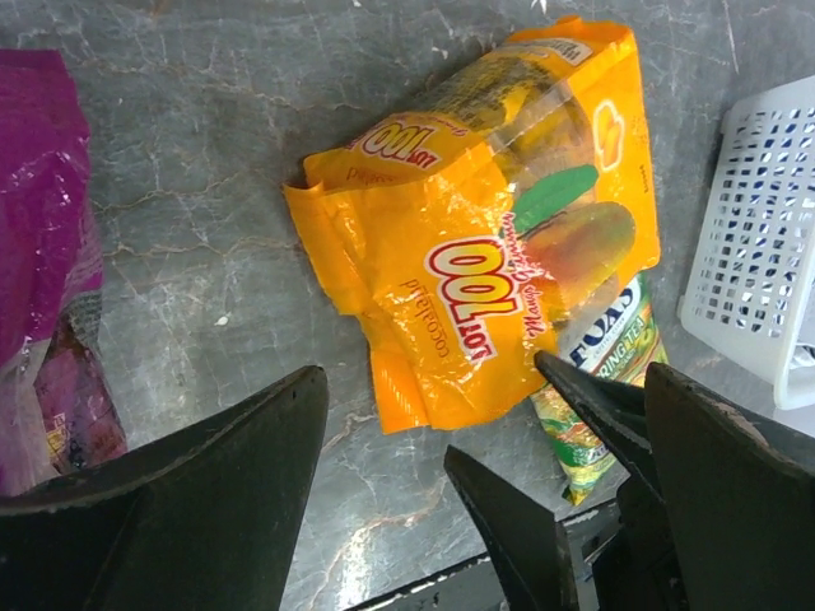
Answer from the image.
- Suppose the purple bag at (29,416) gets bumped rightward in the photo. Does that move it toward the centre?
(A) no
(B) yes
- B
- Would you need to add to the purple bag at (29,416)'s x-coordinate to reach the centre's x?
(A) yes
(B) no
- A
